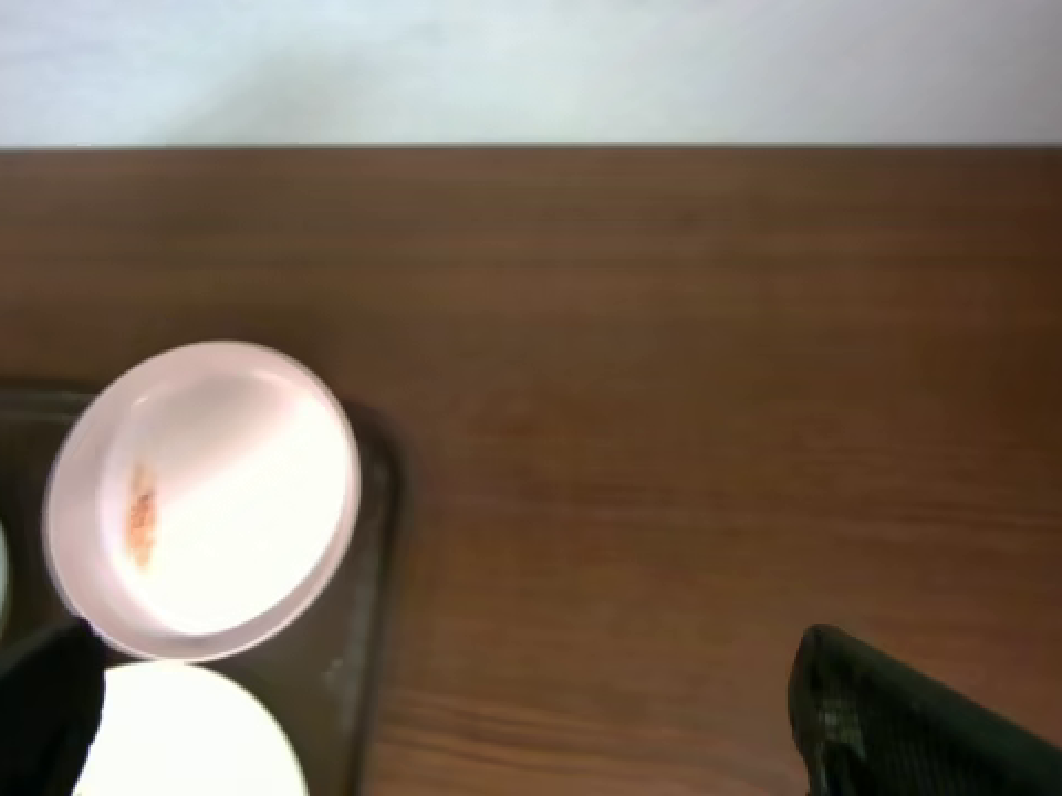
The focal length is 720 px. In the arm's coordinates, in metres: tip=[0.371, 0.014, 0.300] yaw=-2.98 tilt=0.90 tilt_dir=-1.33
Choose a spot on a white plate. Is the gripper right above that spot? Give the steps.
White plate: at (211, 443)
Where the gripper would land: (503, 732)
Error right in the image ≈ -0.178 m
Error up in the image ≈ 0.163 m
Image right, in the arm's axes = (cos(yaw), sin(yaw)) = (cos(-2.98), sin(-2.98)) = (-0.987, -0.161)
Image up, in the arm's axes = (-sin(yaw), cos(yaw)) = (0.161, -0.987)
Move = error right × image right + error up × image up = -0.178 × (-0.987, -0.161) + 0.163 × (0.161, -0.987) = (0.202, -0.132) m
Goal = tip + move = (0.371, 0.014) + (0.202, -0.132) = (0.573, -0.118) m
Distance to move = √(0.202² + (-0.132)²) = 0.241 m
Lined up (within 0.02 m)? 0.241 ≥ 0.02, so no
